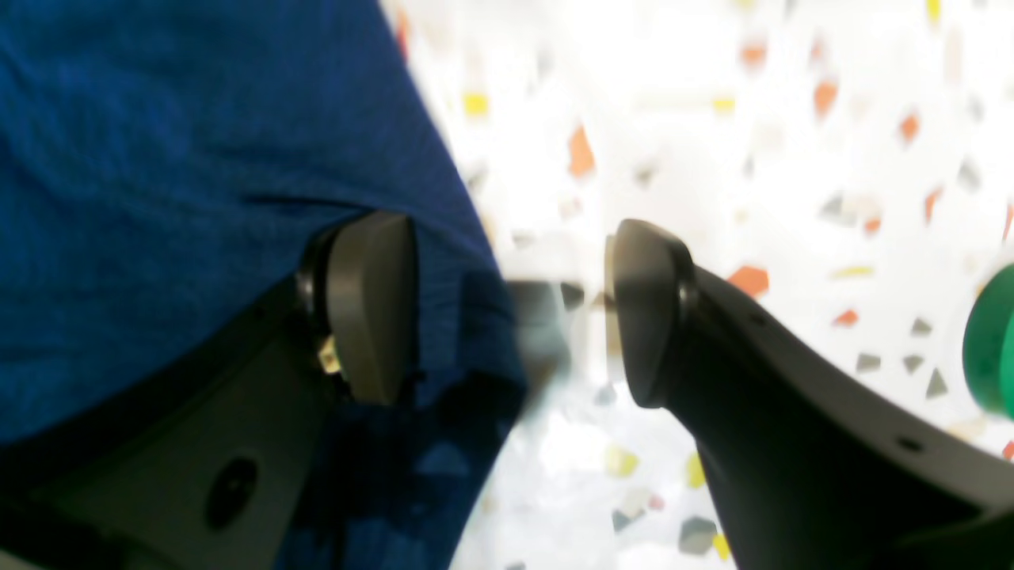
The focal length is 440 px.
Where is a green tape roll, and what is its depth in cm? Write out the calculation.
Pixel: (987, 349)
Edge pixels: (988, 283), (988, 411)
Span in pixels = 411 - 283 = 128 px
True span ≈ 4.1 cm
Distance from the camera = focal length * true span / span in pixels = 440 * 4.1 / 128 = 14.1 cm
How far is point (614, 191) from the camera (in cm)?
12.8
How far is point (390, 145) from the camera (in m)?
0.109
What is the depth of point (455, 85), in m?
0.123
